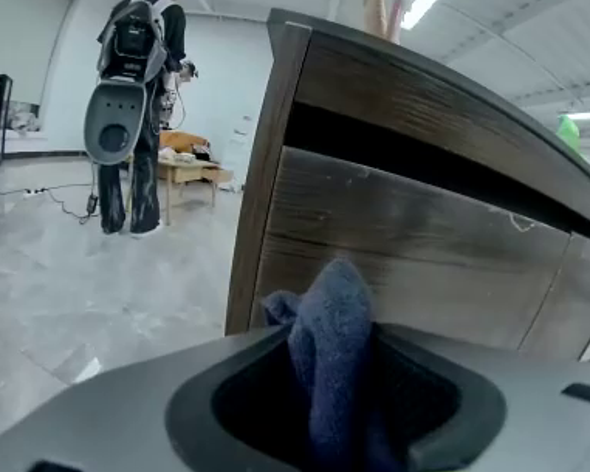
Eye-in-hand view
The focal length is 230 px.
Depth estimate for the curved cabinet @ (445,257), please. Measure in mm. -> Depth: 177 millimeters.
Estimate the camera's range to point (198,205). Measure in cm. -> It's 237.1 centimeters away.
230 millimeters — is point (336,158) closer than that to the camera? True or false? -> true
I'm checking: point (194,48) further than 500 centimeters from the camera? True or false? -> false
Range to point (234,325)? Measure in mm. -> I'd estimate 186 millimeters.
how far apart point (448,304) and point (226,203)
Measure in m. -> My estimate is 2.725 meters.
